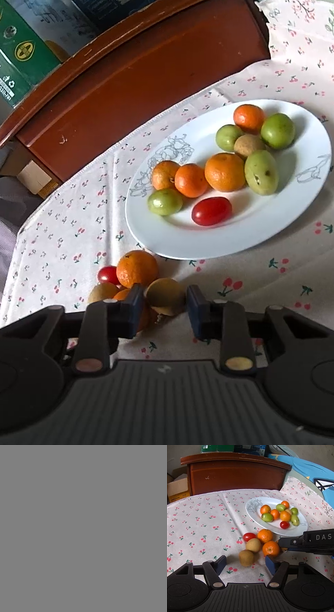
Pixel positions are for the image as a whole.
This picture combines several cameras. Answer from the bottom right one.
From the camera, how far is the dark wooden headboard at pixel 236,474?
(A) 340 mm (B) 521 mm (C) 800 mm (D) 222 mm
(A)
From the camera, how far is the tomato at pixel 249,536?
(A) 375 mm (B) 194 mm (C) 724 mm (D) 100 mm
(B)
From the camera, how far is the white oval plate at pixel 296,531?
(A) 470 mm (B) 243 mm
(B)
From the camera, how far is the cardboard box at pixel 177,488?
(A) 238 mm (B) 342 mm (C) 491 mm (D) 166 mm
(B)
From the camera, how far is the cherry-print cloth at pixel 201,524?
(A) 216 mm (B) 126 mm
(A)
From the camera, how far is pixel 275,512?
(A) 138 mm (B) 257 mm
(B)
